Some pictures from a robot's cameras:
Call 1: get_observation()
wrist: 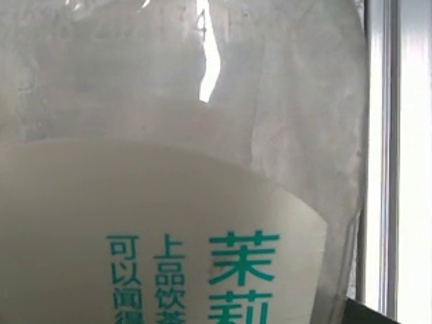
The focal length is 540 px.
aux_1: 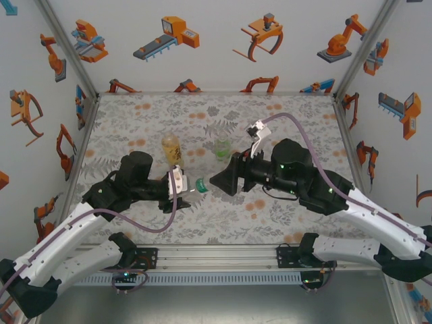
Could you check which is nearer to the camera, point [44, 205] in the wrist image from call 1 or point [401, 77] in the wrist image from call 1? Point [44, 205] in the wrist image from call 1 is nearer.
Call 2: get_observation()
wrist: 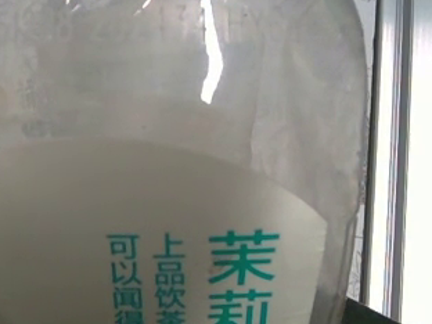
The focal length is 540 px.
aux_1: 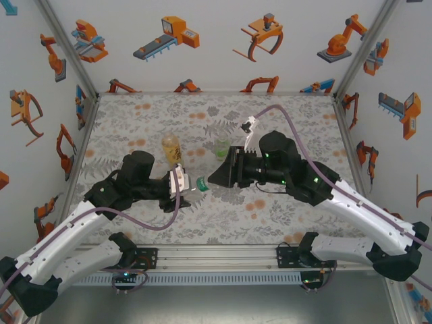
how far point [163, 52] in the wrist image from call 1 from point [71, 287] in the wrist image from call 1 It's about 26 millimetres.
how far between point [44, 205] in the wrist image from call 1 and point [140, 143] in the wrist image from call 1 I get 12 millimetres.
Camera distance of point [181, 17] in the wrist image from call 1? Depth: 53 millimetres.
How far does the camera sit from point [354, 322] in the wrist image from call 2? The camera is 88 millimetres from point [354, 322] in the wrist image from call 2.
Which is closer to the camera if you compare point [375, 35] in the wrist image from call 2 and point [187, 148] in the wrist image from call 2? Should be point [187, 148] in the wrist image from call 2.
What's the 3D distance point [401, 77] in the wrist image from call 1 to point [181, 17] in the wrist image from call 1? They're about 335 millimetres apart.
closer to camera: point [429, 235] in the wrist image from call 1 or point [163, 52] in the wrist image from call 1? The nearer one is point [163, 52] in the wrist image from call 1.
